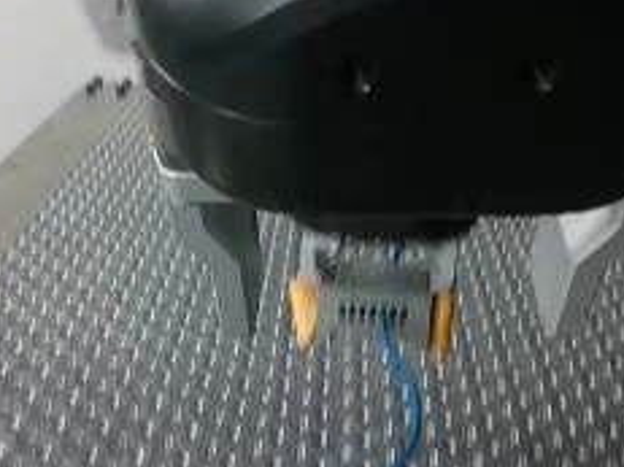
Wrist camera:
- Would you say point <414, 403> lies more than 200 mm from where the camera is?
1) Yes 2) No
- 1
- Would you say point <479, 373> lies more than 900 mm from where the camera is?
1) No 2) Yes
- 1
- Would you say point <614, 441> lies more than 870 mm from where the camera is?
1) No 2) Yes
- 1
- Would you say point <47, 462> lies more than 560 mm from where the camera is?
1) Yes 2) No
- 2
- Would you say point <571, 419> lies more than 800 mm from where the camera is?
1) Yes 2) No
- 2
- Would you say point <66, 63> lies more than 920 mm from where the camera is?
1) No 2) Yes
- 2
